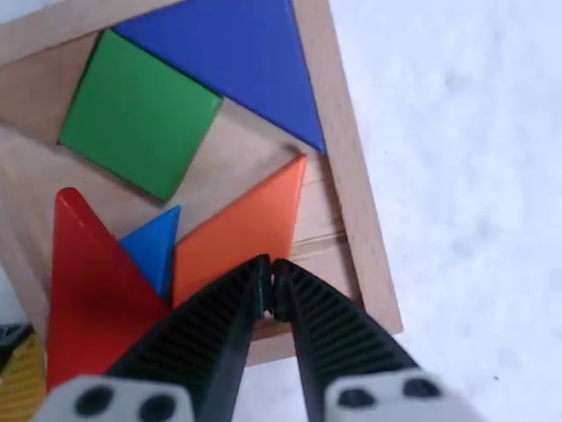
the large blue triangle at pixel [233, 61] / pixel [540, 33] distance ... 88 millimetres.
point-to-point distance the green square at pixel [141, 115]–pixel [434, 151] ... 89 millimetres.
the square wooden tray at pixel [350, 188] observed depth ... 121 millimetres.
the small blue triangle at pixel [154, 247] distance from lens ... 131 millimetres.
